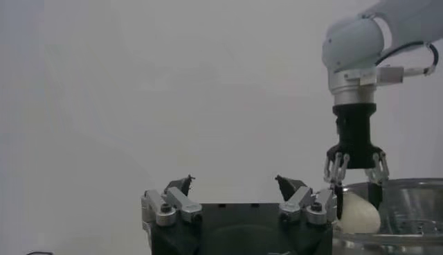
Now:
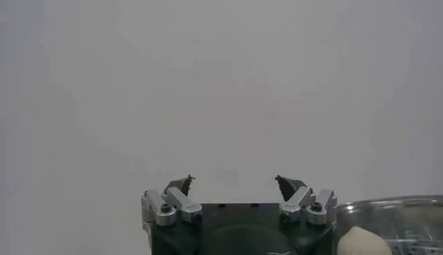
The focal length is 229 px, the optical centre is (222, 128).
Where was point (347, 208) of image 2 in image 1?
[343, 190]
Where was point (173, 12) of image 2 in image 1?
out of view
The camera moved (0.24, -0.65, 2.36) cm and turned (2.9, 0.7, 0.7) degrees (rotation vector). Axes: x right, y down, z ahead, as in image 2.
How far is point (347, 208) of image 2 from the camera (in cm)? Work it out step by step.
Same point in image 1: (343, 190)
Lens distortion: small
With the camera's turn undone = (343, 190) rotated by (-2.9, -0.7, -0.7) degrees = (342, 201)
Disparity in y = 201 − 208 = -7 px, too small to triangulate
Estimated depth ≈ 42.2 cm
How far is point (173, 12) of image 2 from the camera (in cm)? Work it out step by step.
Same point in image 1: out of view, so can't triangulate
Estimated depth ≈ 55.1 cm
